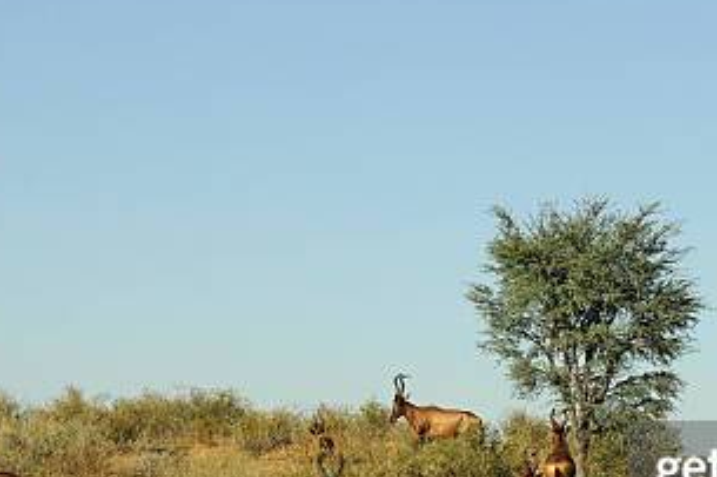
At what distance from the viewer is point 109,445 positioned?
4688cm

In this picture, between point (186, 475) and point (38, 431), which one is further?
point (38, 431)

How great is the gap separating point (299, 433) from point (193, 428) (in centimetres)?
299

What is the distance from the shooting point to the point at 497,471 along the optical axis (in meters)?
44.4

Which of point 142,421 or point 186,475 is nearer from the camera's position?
point 186,475

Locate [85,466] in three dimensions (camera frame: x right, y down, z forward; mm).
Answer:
(-5551, 4655, 40818)

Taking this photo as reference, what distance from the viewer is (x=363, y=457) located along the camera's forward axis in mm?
47262

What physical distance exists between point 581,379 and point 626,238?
377cm

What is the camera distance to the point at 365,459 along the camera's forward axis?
46881 millimetres

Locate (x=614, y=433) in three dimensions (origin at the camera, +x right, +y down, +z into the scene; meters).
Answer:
(6.49, 4.94, 49.96)

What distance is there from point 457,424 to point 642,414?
197 inches

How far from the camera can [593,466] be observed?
49.9 metres

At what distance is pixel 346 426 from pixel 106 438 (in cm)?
755

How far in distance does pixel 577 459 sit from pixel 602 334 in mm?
3323

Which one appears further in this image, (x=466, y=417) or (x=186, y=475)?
(x=466, y=417)

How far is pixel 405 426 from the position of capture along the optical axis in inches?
2154

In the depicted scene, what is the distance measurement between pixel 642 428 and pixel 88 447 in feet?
48.8

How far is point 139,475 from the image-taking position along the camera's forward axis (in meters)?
41.8

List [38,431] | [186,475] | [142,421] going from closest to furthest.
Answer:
[186,475] < [38,431] < [142,421]

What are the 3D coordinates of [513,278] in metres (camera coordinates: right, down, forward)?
(3.95, 1.01, 50.51)

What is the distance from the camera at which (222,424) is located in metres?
56.0

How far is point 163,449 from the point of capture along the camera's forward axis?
5046cm

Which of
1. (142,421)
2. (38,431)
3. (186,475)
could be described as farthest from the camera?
(142,421)
